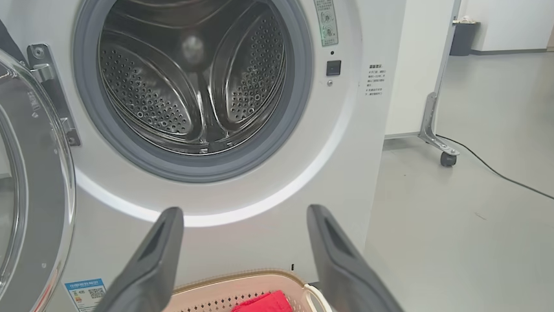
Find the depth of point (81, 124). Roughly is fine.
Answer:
Approximately 40 cm.
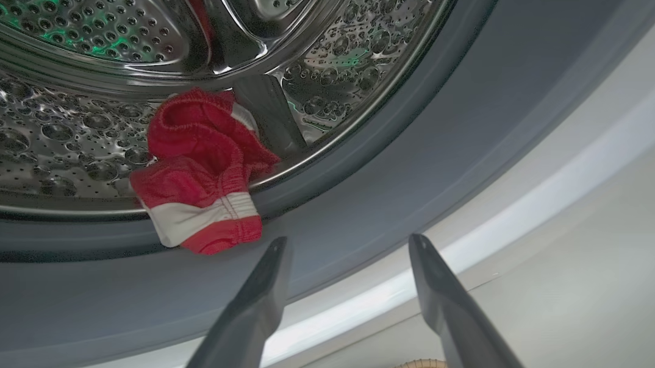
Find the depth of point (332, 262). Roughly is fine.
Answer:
Approximately 15 cm.
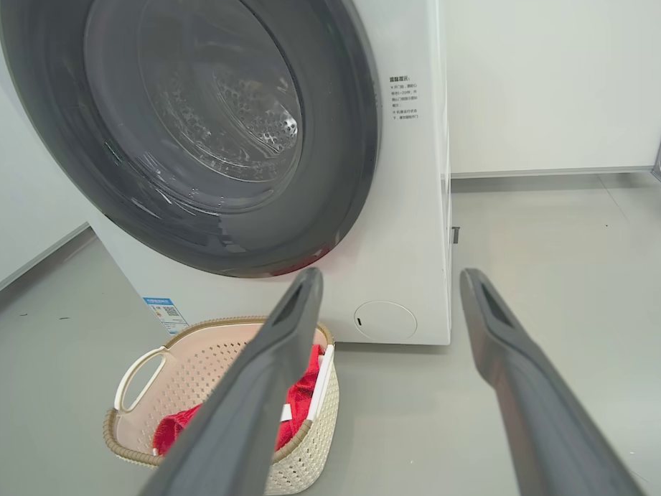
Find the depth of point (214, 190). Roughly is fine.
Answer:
Approximately 53 cm.
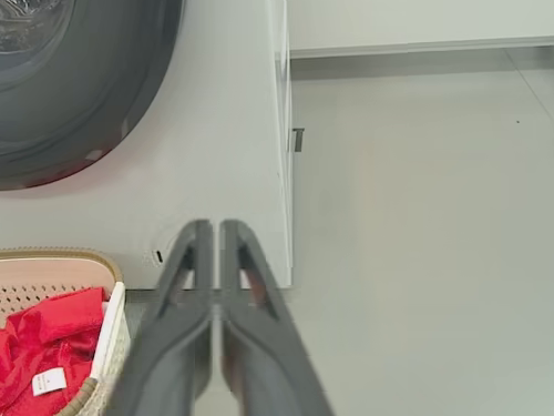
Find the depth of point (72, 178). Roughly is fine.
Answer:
Approximately 53 cm.
